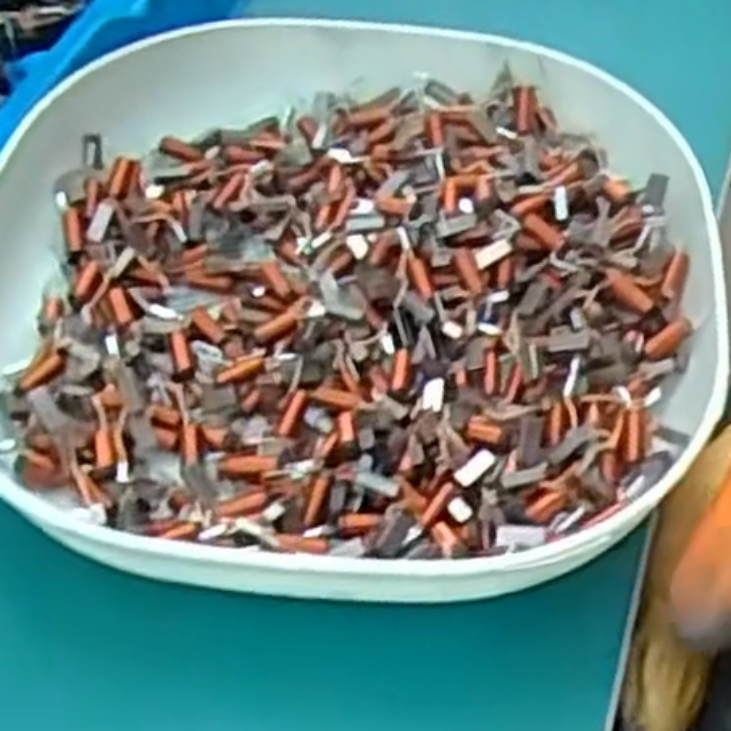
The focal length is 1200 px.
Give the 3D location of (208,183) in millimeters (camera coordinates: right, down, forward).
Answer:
(-33, -38, 254)

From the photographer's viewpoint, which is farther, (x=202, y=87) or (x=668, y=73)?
(x=668, y=73)

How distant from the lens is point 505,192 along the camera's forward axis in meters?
0.235

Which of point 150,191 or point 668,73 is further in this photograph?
point 668,73

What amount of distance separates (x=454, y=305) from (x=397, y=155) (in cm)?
3.7

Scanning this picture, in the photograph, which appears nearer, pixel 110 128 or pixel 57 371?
pixel 57 371

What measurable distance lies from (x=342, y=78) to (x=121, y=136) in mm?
49

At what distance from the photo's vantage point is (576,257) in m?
0.228

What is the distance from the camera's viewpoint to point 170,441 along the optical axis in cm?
21.3

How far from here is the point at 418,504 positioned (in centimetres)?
19.7

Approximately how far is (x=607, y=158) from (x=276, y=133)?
72mm

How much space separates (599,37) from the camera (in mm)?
1423

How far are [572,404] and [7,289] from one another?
108mm

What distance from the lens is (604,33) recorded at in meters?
1.414

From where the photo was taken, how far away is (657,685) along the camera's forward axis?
19.6cm

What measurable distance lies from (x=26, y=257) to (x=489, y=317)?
90 mm

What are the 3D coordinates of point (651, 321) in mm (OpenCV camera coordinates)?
(52, -8, 216)

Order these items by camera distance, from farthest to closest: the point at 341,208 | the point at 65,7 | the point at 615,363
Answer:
the point at 65,7 > the point at 341,208 > the point at 615,363

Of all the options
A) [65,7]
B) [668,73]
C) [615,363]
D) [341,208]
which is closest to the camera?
[615,363]

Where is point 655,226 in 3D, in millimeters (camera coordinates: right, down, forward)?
(56, -27, 229)

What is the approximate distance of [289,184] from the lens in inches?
9.82

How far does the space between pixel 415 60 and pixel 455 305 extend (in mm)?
66

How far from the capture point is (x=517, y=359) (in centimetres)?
22.1
